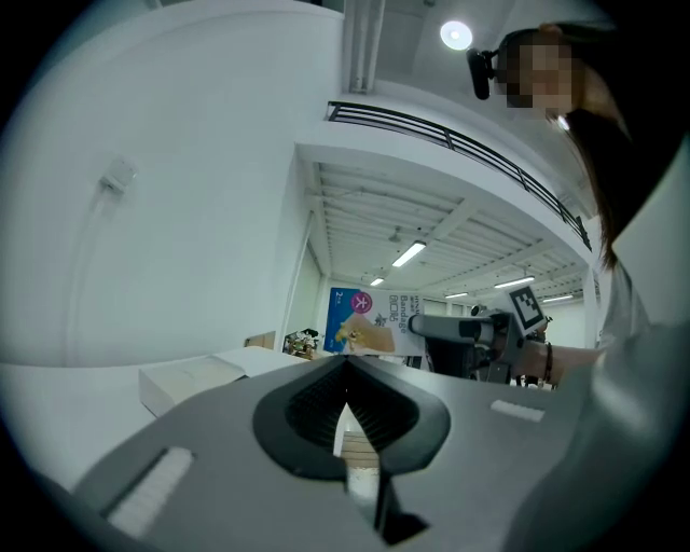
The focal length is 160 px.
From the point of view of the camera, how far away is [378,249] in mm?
3920

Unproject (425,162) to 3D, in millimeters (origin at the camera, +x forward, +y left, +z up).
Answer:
(1269, -763, 1078)

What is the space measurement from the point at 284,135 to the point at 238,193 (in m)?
0.72

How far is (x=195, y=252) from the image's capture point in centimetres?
57.4

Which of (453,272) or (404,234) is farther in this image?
(453,272)

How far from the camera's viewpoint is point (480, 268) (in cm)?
362.1

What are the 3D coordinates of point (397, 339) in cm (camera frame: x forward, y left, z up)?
(18.7, -6.4, -7.8)

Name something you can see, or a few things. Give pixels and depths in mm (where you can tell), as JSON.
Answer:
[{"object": "bandage box", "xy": [372, 321], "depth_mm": 197}, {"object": "open box", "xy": [199, 377]}]

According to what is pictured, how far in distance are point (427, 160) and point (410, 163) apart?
0.649ft

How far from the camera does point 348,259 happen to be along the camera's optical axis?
16.283ft

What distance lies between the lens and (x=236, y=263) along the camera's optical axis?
913 mm

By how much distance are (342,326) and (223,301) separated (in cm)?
96.4

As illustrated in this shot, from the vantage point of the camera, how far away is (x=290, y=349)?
2521mm

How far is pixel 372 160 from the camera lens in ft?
4.42

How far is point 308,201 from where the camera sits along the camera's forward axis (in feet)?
7.23

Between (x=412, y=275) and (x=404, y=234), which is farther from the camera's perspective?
(x=412, y=275)

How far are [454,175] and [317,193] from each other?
1.62 meters

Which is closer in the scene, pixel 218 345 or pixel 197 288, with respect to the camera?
pixel 197 288
